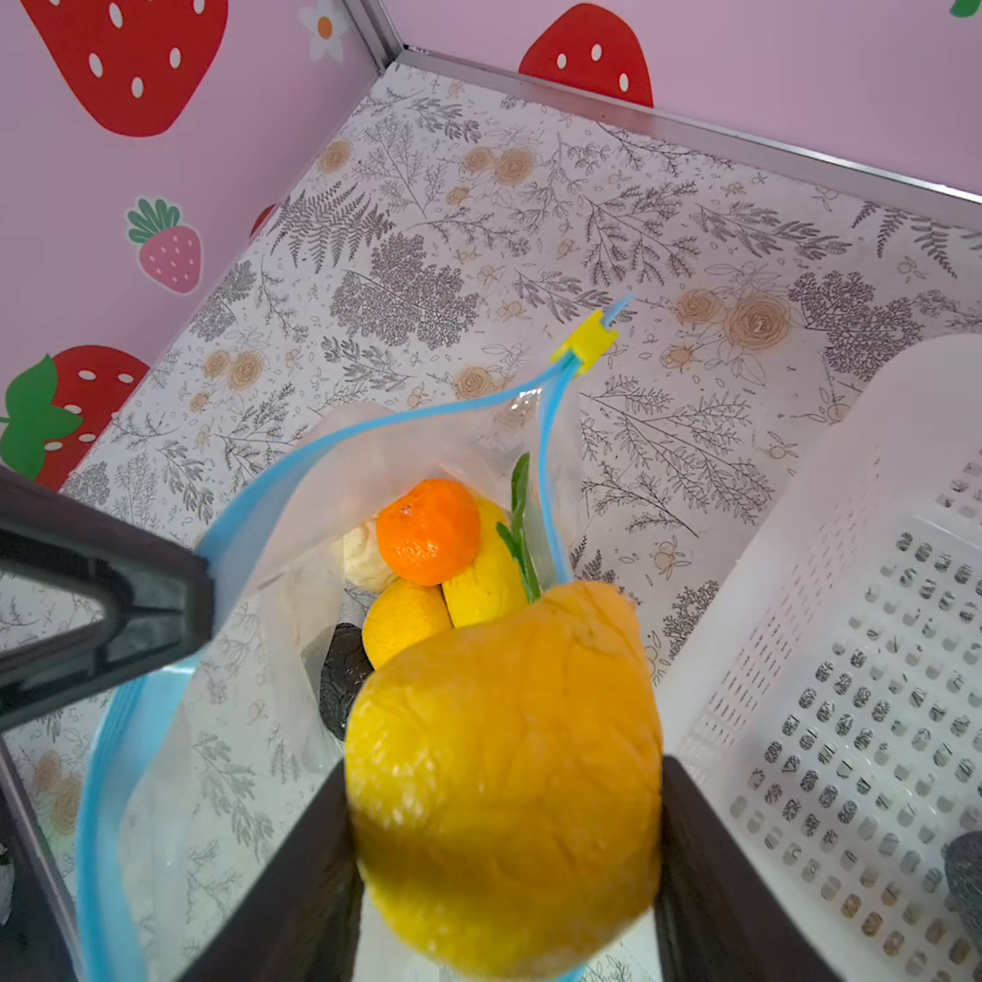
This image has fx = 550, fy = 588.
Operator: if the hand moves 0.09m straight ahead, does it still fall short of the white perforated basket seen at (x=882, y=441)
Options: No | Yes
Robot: Yes
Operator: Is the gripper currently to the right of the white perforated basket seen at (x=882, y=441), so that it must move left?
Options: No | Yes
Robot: No
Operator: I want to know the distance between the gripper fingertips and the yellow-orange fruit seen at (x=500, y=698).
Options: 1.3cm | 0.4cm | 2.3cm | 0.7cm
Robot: 2.3cm
